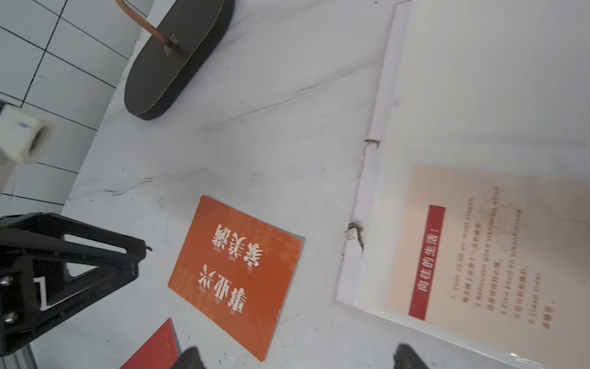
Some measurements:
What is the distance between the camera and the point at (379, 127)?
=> 25.6 cm
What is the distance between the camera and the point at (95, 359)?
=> 38.7 cm
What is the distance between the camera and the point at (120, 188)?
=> 45.3 cm
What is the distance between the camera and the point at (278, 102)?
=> 32.6 cm
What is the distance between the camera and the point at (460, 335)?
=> 19.2 cm
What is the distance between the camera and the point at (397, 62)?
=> 26.1 cm
